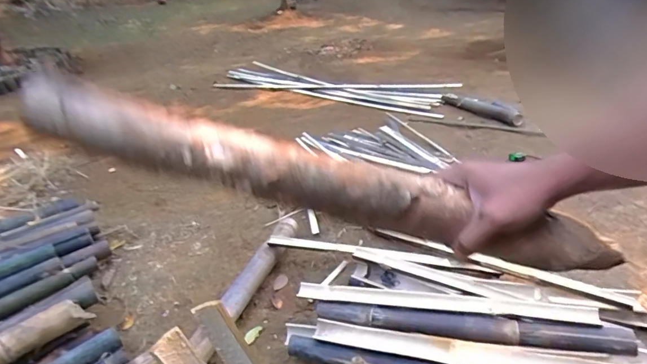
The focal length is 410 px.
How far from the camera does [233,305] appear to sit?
1423mm

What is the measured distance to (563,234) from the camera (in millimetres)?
397

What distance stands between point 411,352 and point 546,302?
42.7 centimetres

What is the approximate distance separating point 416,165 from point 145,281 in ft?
4.603

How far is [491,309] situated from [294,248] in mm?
786

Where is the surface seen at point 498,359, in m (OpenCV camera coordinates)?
(0.470, 0.477, 1.097)

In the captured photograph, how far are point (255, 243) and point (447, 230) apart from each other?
5.052ft

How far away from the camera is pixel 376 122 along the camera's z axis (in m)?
2.799

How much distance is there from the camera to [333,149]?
2.538m

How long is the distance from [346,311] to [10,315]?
3.590ft

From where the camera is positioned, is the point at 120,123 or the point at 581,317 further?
the point at 581,317

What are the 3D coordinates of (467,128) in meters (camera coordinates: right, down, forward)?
(0.954, -0.356, 2.699)

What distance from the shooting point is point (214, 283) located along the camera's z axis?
1688mm

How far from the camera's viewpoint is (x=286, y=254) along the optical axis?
1671 mm

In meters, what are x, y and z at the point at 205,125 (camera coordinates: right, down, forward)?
(-0.110, -0.053, 0.383)

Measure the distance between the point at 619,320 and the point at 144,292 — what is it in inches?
66.46

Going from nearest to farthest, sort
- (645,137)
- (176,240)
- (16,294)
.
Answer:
1. (645,137)
2. (16,294)
3. (176,240)

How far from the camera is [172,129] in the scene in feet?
1.245

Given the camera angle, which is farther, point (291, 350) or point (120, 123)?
point (291, 350)

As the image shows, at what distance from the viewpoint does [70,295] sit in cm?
142.6

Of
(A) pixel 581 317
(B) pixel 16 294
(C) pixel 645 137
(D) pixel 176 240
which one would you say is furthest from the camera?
(D) pixel 176 240

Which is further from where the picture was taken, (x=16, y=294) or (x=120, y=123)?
(x=16, y=294)

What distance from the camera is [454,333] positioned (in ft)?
3.901
